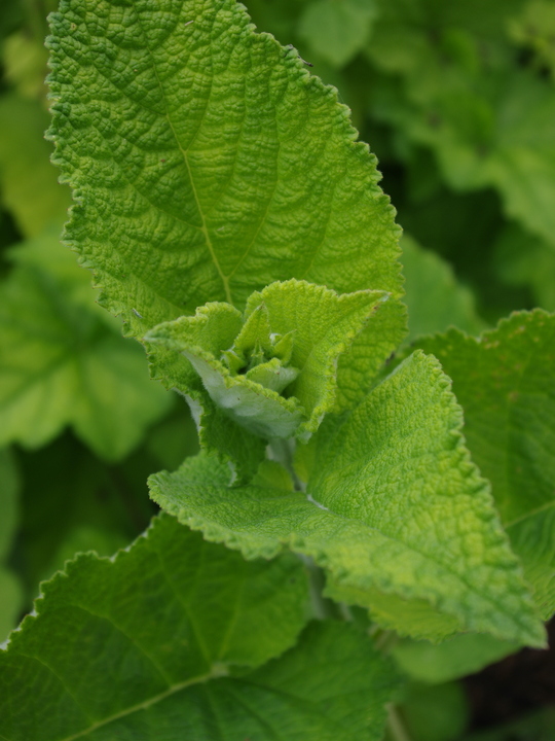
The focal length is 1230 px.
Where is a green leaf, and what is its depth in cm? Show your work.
Position in the image: (381, 514)
Endpoints: (153, 477), (517, 563)
Span in the image = √((517 - 153)² + (563 - 477)²) = 374 px
Actual span ≈ 6.7 cm
Depth = focal length · actual span / span in the image = 1230 · 6.7 / 374 = 22.0 cm
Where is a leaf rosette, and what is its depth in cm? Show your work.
Position in the image: (262, 356)
Endpoints: (165, 383), (387, 296)
Span in the image = √((387 - 165)² + (383 - 296)²) = 238 px
Actual span ≈ 4.7 cm
Depth = focal length · actual span / span in the image = 1230 · 4.7 / 238 = 24.3 cm
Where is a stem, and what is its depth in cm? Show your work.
Position in the image: (318, 595)
Endpoints: (301, 554), (330, 619)
Span in the image = √((330 - 301)² + (619 - 554)²) = 71 px
Actual span ≈ 1.8 cm
Depth = focal length · actual span / span in the image = 1230 · 1.8 / 71 = 31.2 cm
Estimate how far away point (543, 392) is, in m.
0.281
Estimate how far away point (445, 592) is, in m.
0.198
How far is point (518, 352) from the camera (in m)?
0.279
